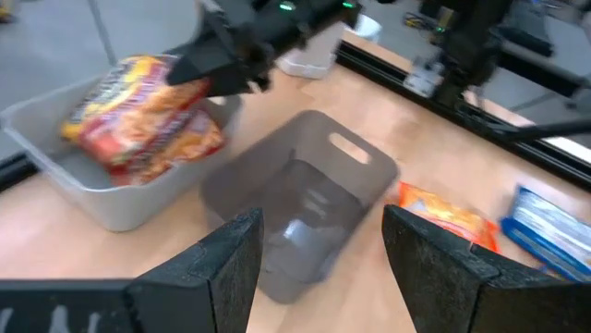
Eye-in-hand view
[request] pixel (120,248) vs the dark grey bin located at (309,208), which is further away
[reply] That would be the dark grey bin located at (309,208).
